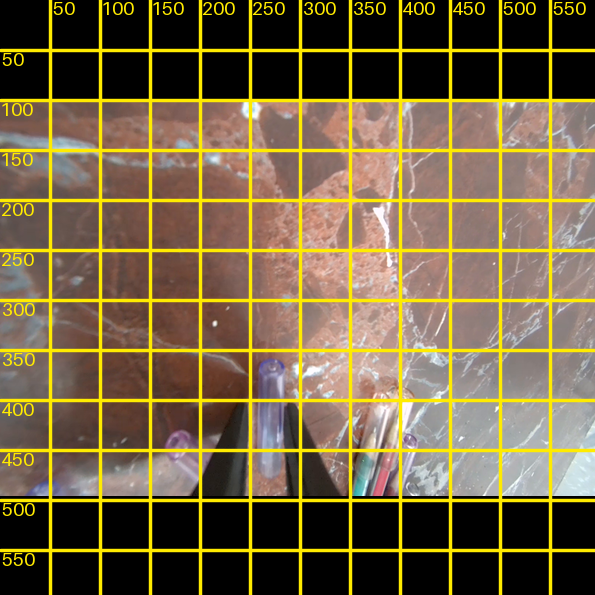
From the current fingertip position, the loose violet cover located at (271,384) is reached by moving two millimetres to the right, twelve millimetres up and three millimetres forward.
